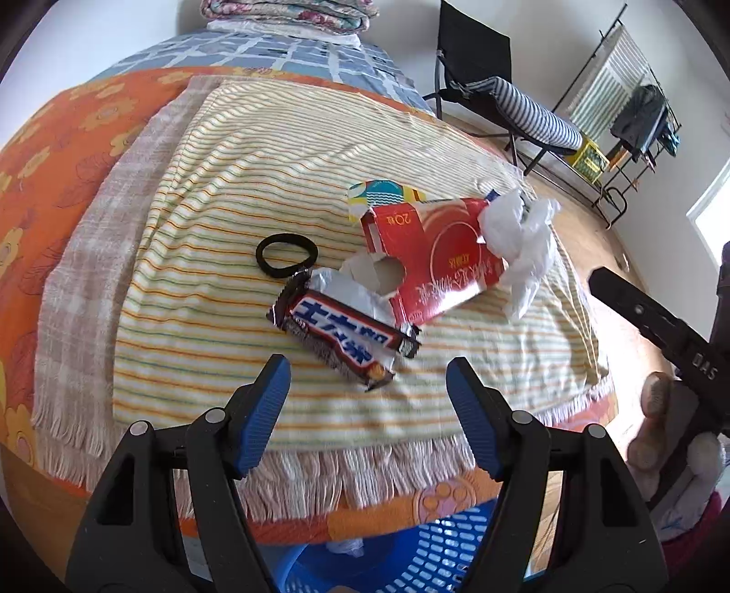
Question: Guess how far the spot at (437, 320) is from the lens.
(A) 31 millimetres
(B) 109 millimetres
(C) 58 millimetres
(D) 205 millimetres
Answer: D

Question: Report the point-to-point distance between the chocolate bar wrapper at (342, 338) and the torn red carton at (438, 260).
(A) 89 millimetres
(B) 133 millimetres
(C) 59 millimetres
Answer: A

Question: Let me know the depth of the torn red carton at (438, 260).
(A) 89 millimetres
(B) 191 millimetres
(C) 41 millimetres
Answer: B

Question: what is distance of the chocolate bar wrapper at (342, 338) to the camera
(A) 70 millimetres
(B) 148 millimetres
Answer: B

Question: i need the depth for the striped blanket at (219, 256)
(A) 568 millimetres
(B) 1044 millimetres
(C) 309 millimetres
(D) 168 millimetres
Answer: D

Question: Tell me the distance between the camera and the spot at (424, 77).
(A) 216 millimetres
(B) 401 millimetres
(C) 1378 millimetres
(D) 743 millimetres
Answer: C

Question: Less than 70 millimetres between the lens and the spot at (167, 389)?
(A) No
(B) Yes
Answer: A

